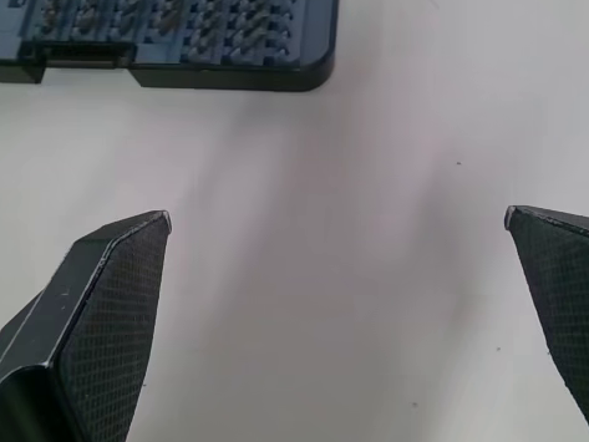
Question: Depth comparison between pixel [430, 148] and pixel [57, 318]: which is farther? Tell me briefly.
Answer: Pixel [430, 148] is the farther one.

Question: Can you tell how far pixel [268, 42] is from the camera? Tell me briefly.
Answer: About 0.186 metres from the camera.

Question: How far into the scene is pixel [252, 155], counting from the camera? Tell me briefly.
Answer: Close to 0.186 metres.

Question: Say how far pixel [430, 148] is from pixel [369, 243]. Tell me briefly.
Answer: ~0.044 metres

